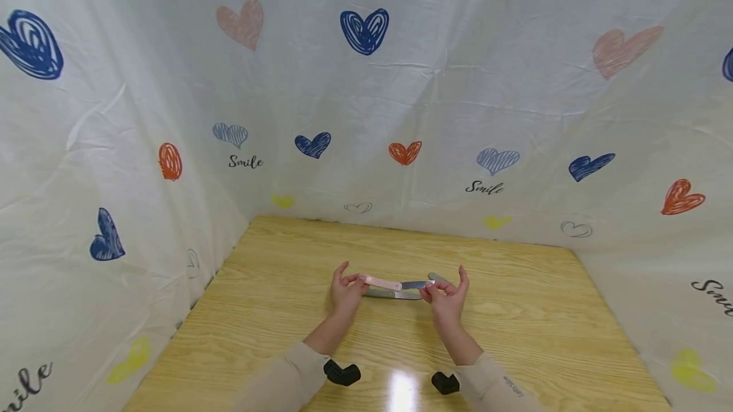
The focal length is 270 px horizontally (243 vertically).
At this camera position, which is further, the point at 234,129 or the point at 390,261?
the point at 390,261

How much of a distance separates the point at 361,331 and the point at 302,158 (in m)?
0.475

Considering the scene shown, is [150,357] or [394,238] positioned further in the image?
[394,238]

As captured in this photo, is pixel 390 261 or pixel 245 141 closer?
pixel 245 141

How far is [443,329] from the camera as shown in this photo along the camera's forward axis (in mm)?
491

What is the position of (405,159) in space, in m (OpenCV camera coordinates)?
(0.082, -0.118, 0.609)

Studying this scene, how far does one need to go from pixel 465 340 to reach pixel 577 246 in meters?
0.604

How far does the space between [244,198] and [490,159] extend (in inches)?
26.72

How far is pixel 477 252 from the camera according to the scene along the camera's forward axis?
0.811 metres

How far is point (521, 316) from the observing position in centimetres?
65.2

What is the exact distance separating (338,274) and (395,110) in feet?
1.323

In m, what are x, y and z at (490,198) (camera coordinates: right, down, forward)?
(0.311, -0.022, 0.682)

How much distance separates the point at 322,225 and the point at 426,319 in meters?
0.432

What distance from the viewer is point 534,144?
0.544m

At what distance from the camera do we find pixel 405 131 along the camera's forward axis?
1.790 ft

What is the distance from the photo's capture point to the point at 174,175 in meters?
0.535

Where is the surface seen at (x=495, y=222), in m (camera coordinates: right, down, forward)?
(0.369, 0.052, 0.776)

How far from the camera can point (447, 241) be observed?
839mm

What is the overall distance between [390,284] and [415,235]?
0.283 metres

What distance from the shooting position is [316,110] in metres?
0.552

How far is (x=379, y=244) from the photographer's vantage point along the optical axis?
2.656 feet
